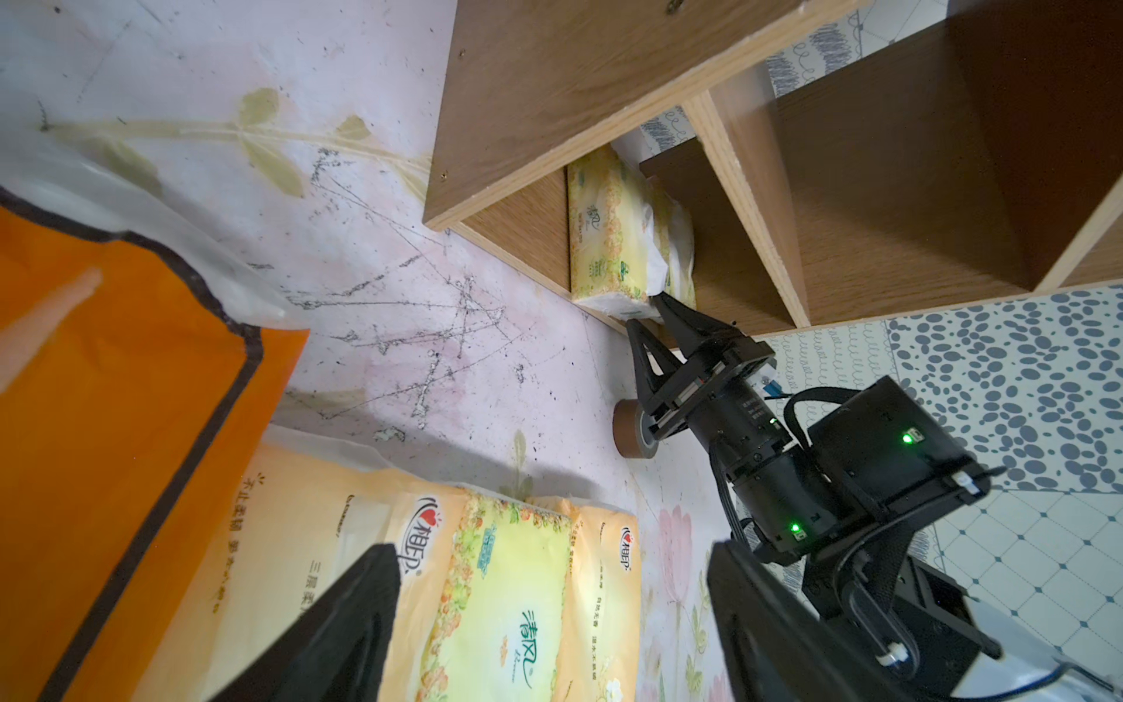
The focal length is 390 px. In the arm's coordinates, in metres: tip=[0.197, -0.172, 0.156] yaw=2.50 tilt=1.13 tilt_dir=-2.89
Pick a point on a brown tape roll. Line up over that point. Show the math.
Brown tape roll: at (631, 429)
Where the gripper would land: (359, 534)
Offset right in the image ≈ 0.273 m
Offset up in the image ≈ 0.061 m
Image right, in the arm's axes = (cos(yaw), sin(yaw)) = (cos(2.50), sin(2.50)) = (-0.801, 0.598)
Image up, in the arm's axes = (-sin(yaw), cos(yaw)) = (-0.598, -0.801)
Move = offset right · image right + offset up · image up = 0.273 · (-0.801, 0.598) + 0.061 · (-0.598, -0.801) = (-0.255, 0.114) m
Target = tip + move = (0.197, -0.172) + (-0.255, 0.114) = (-0.058, -0.058) m
Length of the move = √((-0.255)² + 0.114²) = 0.279 m
Already lined up (within 0.02 m)? 0.279 ≥ 0.02, so no
